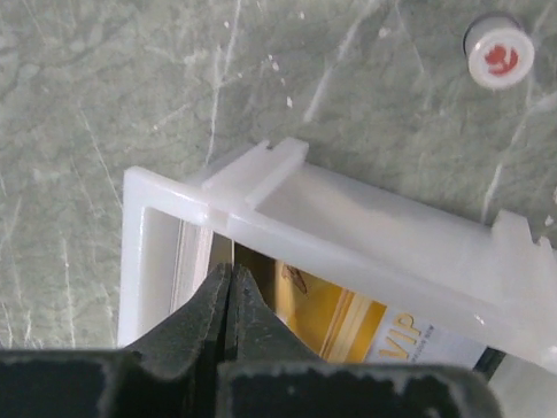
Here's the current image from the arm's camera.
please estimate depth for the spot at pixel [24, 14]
22.6 cm
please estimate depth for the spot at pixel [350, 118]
18.9 cm
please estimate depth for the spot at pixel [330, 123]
19.3 cm
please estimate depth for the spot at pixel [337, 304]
19.8 cm
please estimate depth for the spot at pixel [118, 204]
25.6 cm
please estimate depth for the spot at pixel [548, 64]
15.8 cm
